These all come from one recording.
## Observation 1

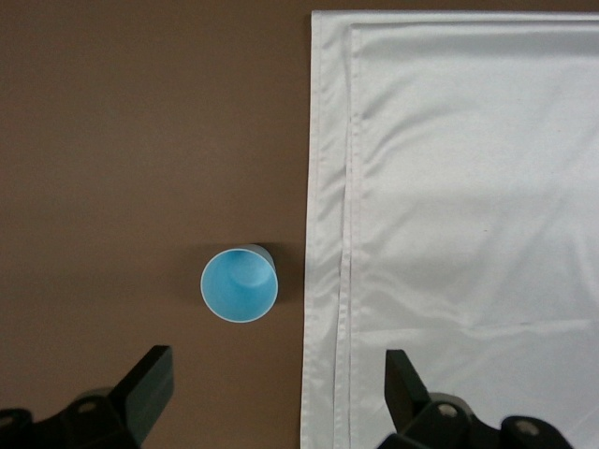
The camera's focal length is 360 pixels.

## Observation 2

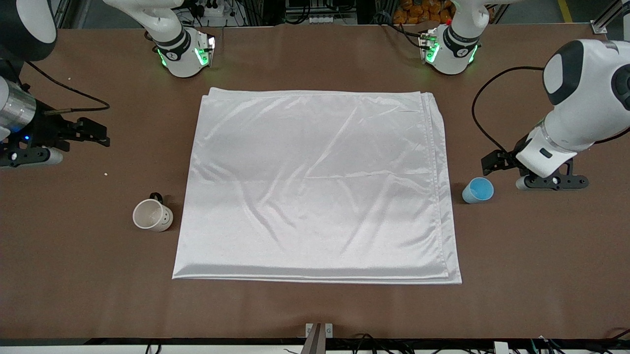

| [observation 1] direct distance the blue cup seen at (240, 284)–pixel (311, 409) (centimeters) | 18.7 |
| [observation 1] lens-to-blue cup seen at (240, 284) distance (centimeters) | 44.1 |
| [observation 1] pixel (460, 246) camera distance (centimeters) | 43.6 |
